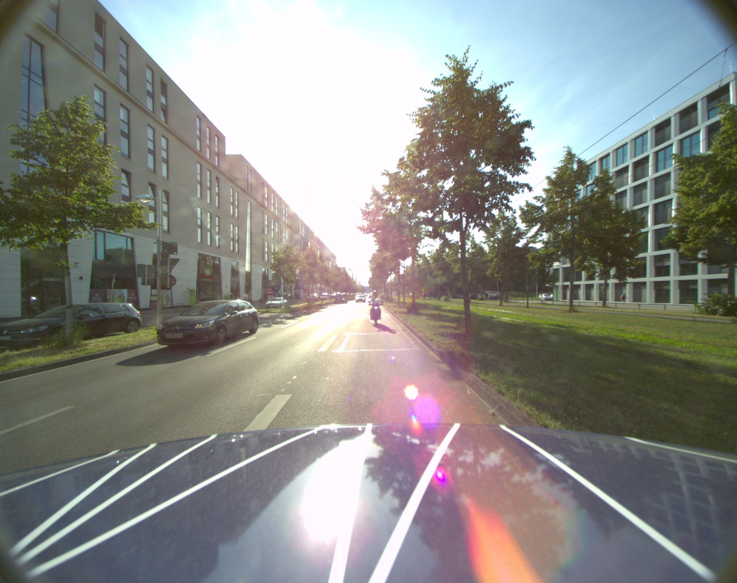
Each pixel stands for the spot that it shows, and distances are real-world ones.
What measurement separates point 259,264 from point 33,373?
47.5 metres

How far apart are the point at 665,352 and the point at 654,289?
41.3m

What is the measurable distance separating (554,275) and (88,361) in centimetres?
4615

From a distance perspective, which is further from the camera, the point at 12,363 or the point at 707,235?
the point at 707,235

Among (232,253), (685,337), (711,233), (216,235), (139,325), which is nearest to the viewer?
(685,337)

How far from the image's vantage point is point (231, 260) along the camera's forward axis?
40441mm

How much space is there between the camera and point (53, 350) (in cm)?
743

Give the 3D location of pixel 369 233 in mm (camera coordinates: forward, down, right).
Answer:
(17465, -4102, -44)

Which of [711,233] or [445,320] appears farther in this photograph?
[711,233]

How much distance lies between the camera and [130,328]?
37.7 ft

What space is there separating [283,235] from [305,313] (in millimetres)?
46921

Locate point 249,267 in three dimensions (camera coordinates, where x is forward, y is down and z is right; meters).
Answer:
(46.95, -4.93, -21.82)

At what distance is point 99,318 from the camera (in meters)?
10.5

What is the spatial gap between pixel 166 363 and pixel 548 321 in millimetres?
16535

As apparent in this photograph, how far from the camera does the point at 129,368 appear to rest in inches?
257

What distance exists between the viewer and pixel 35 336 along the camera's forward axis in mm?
8287

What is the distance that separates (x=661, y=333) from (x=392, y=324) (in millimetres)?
10640

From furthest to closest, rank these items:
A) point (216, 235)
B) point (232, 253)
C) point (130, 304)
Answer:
point (232, 253) > point (216, 235) > point (130, 304)

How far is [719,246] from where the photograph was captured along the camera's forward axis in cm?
1872

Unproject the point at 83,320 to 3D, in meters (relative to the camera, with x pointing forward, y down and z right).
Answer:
(9.55, 0.96, -10.56)

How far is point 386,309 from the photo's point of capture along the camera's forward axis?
994 inches

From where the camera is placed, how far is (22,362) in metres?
6.73

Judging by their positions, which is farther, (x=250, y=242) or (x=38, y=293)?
(x=250, y=242)
